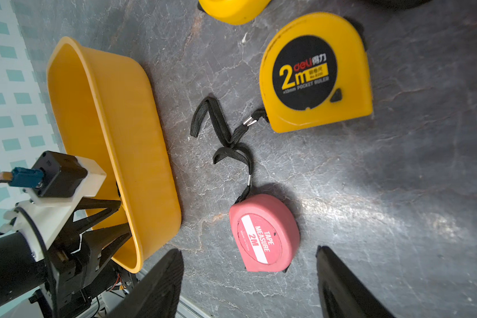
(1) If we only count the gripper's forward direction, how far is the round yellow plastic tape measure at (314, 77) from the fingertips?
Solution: 44 millimetres
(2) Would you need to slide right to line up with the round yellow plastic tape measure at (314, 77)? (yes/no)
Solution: yes
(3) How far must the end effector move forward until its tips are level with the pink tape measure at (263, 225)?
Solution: 50 millimetres
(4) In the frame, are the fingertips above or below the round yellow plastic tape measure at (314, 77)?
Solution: below
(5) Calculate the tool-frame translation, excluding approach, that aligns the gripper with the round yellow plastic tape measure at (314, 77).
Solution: right: 34 millimetres, up: 77 millimetres
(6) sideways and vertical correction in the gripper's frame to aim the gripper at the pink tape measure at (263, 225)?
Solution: right: 12 millimetres, down: 26 millimetres
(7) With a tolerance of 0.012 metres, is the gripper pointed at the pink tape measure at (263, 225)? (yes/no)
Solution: no
